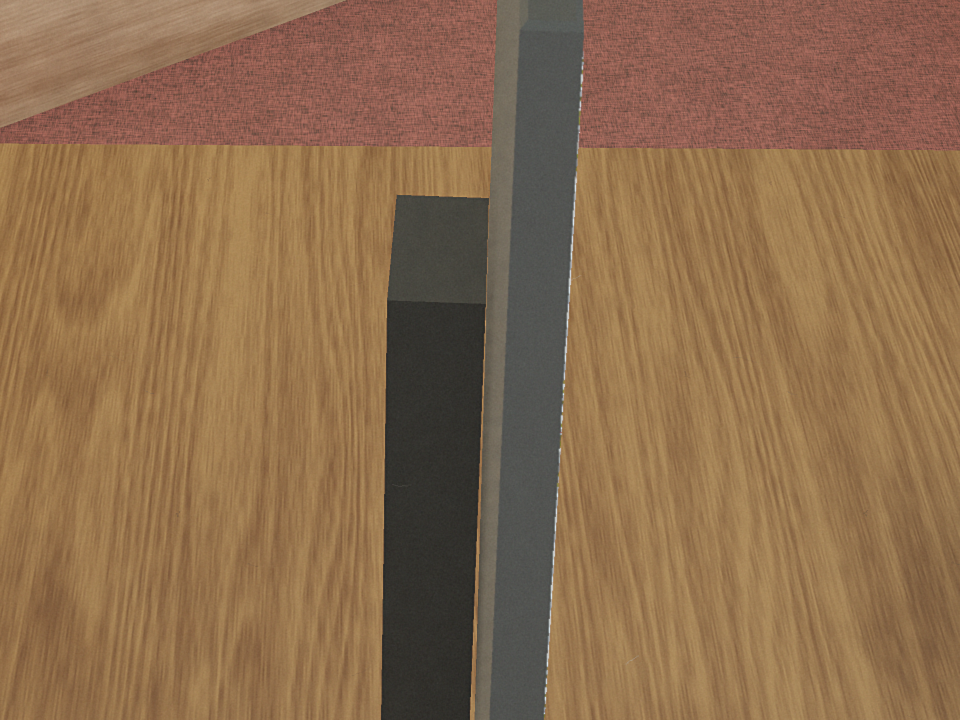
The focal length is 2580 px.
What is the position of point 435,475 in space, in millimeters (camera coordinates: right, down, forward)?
(-12, 30, 680)

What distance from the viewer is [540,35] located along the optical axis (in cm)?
31.9

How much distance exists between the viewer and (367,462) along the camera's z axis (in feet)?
3.538

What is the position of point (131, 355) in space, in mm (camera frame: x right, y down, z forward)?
(-154, -2, 1142)

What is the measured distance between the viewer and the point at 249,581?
1.008 meters

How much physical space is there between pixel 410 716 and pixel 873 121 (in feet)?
8.839

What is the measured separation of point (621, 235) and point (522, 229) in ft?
3.004

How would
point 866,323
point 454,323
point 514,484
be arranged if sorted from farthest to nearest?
1. point 866,323
2. point 454,323
3. point 514,484

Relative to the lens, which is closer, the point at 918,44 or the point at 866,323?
the point at 866,323

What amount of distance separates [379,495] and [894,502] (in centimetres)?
21.3

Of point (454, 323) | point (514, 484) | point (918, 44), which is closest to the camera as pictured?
point (514, 484)

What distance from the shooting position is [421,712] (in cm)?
72.4

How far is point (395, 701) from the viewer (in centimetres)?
72.2

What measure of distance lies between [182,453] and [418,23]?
251.1cm

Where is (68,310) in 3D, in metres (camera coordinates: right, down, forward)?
(-0.187, -0.023, 1.172)

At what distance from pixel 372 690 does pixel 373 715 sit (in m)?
0.014

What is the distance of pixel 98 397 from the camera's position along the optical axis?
1.113m

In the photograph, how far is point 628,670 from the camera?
96.9 cm

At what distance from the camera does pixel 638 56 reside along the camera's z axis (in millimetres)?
3474

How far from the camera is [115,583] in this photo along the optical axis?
1004 millimetres

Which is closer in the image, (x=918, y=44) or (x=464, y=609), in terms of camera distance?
(x=464, y=609)

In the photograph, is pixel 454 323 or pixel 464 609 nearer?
pixel 454 323

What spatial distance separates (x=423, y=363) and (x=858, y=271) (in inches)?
23.50
